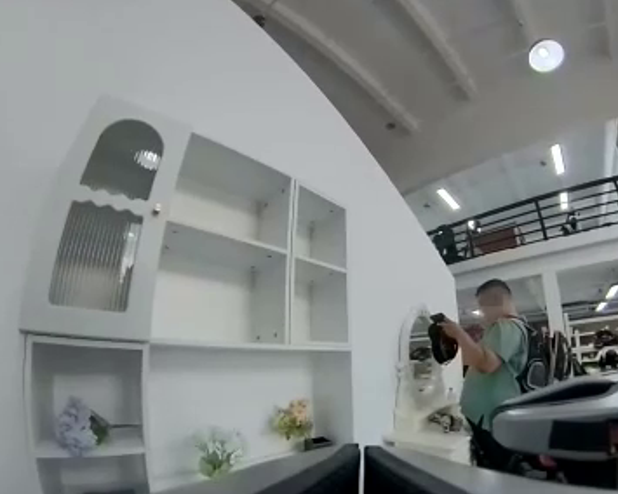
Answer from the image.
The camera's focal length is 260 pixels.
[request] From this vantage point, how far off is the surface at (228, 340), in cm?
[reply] It's roughly 93cm from the lens.
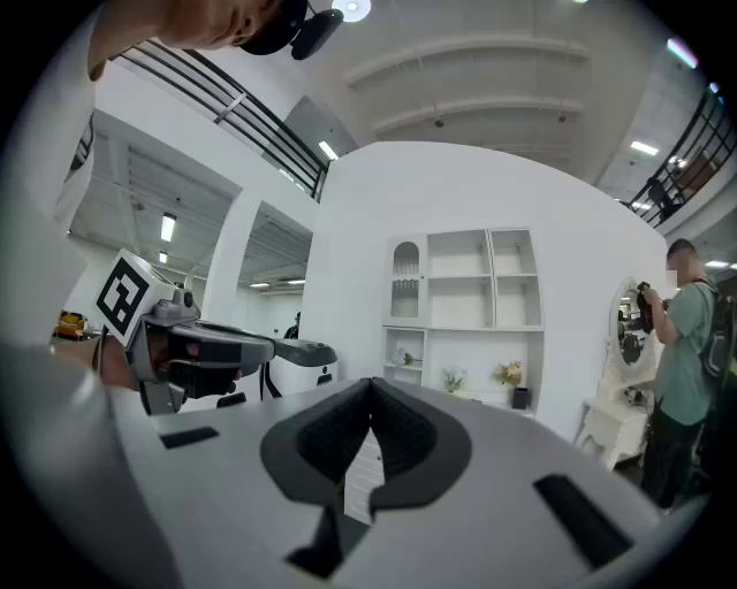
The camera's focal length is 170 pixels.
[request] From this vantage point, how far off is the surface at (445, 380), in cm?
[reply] It's roughly 113cm from the lens.
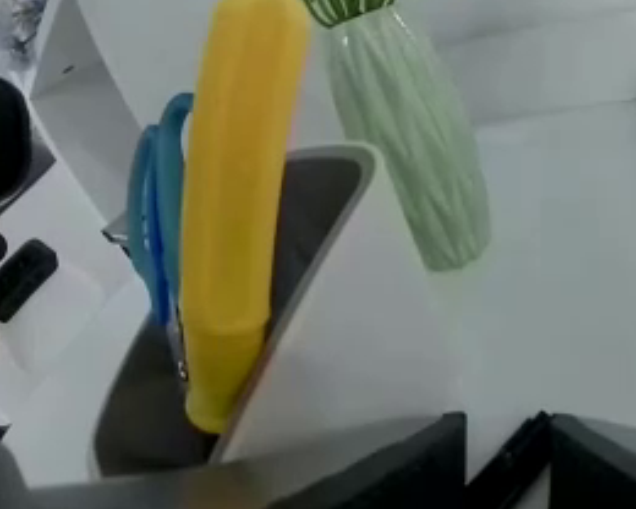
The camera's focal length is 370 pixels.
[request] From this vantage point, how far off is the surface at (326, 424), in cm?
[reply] It's roughly 9cm from the lens.
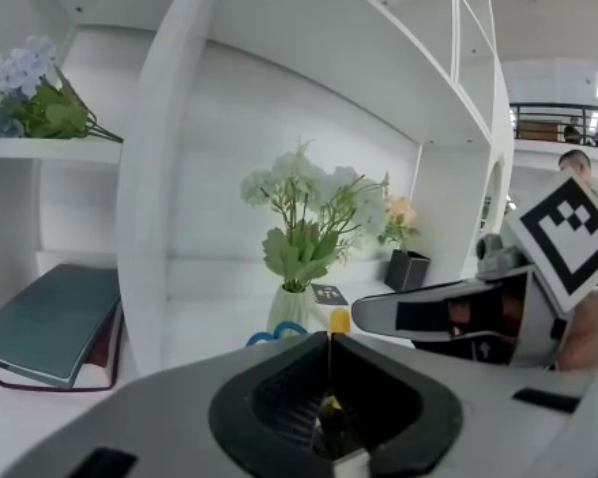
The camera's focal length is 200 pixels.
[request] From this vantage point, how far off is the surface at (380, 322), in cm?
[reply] It's roughly 13cm from the lens.
